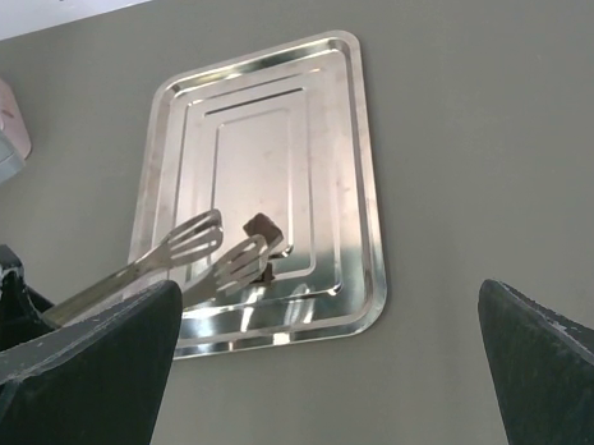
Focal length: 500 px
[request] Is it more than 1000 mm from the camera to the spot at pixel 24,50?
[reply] No.
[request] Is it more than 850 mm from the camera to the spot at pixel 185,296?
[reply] No.
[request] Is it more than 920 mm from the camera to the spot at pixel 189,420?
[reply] No.
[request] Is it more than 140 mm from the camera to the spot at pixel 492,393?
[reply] Yes.
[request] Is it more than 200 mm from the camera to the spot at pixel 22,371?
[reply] No.
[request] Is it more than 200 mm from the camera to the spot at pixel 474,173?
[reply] Yes.
